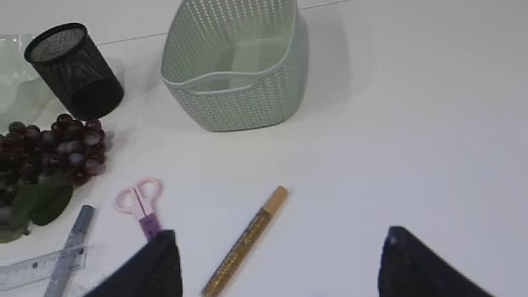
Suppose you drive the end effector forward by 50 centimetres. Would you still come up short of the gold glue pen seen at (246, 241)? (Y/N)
N
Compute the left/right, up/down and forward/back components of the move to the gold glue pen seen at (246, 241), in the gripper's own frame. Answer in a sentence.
Measured from the fingertips in the tool frame, the gold glue pen seen at (246, 241) lies 0.026 metres to the left, 0.173 metres down and 0.234 metres forward.
